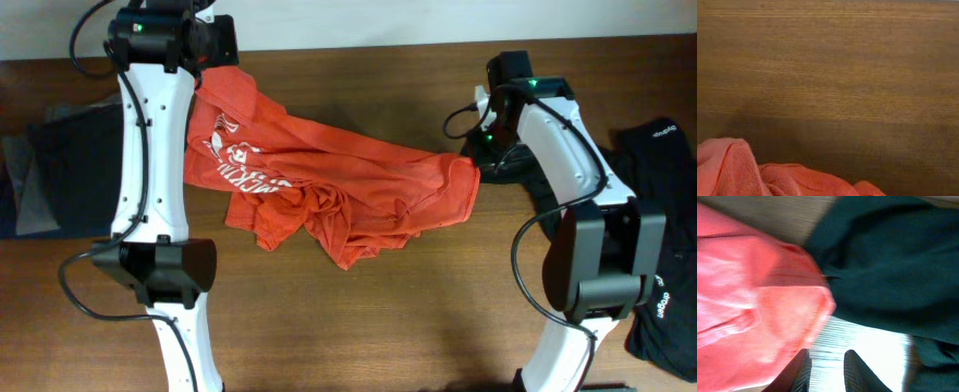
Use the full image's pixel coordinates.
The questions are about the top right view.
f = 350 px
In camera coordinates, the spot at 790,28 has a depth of 41.1 cm.
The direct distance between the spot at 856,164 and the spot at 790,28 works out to 17.1 cm.
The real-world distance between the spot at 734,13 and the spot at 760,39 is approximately 4.6 cm.
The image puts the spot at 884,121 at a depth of 40.3 cm.
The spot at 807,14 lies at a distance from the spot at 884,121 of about 15.1 cm.
